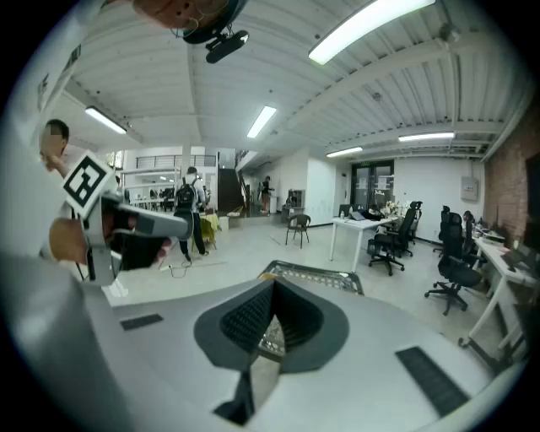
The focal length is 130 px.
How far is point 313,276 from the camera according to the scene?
0.754m

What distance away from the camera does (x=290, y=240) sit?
307.9 centimetres

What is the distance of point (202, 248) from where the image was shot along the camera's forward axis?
207.7 cm

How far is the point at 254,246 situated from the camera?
2700 millimetres

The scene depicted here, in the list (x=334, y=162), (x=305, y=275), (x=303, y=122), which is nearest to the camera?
(x=305, y=275)

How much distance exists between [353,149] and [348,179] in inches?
88.34

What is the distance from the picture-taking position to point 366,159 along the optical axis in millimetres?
3762

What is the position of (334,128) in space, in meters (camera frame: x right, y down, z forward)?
(1.494, -2.172, 2.668)

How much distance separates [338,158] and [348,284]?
503.4cm

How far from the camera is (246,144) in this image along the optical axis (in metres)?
3.795

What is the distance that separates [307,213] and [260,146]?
108.29 inches

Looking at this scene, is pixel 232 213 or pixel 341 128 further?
pixel 232 213

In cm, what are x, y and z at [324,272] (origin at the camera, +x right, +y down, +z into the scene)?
(33.3, 38.4, 78.4)

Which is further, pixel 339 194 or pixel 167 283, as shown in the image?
pixel 339 194

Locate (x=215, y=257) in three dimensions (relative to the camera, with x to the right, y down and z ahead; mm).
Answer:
(-1071, 771, 2116)

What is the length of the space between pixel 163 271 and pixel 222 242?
4.681 feet

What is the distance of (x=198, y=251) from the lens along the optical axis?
2.266 meters

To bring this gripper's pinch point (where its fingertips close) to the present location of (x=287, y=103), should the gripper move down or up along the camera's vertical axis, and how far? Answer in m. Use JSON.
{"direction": "up", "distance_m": 2.136}

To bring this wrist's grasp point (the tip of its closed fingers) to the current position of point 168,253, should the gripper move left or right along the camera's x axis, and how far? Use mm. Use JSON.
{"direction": "left", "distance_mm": 2090}

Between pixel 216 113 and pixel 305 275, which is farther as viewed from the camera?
pixel 216 113

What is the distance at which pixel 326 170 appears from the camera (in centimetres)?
426.6

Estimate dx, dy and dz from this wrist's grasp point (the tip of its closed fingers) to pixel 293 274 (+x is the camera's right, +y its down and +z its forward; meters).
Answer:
(0.126, 0.335, 0.674)

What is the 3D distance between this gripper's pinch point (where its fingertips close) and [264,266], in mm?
2015

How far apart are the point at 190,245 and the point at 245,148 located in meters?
3.271

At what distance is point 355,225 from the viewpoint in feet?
5.554

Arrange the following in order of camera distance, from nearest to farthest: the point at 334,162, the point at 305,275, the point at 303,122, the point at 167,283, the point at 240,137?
the point at 305,275 → the point at 167,283 → the point at 303,122 → the point at 240,137 → the point at 334,162

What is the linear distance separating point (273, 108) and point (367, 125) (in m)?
2.302
